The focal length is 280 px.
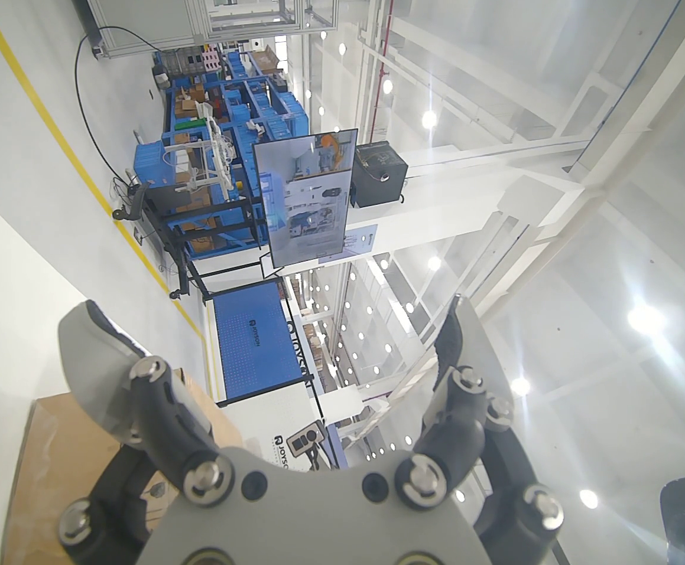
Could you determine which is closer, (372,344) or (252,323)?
(252,323)

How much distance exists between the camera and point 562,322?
4601 millimetres

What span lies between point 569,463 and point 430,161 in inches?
203.44

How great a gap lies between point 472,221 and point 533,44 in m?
2.43

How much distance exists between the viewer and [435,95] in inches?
182.55

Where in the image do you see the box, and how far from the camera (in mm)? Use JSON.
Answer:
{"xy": [44, 473], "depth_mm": 211}

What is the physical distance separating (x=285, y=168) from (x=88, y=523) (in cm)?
227.6

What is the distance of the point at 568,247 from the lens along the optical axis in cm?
451.7

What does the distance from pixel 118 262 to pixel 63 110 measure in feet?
3.06

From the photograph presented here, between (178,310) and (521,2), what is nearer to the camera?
(178,310)

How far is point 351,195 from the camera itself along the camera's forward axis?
3.44 m

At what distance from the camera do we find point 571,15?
335.9 centimetres

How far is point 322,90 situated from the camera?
6.22m

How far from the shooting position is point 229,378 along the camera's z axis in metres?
3.17

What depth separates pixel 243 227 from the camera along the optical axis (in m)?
2.61

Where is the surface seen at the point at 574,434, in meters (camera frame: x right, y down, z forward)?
(3.633, 2.373, 4.429)

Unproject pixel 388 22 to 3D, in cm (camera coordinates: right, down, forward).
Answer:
(80.8, -453.7, 485.0)

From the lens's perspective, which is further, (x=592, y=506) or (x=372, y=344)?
(x=372, y=344)
